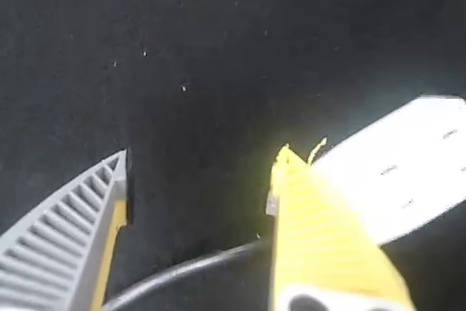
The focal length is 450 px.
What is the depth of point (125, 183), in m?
0.113
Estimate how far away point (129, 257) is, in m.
0.152
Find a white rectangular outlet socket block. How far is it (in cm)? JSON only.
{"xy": [413, 167], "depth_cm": 13.4}
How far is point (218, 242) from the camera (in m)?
0.154
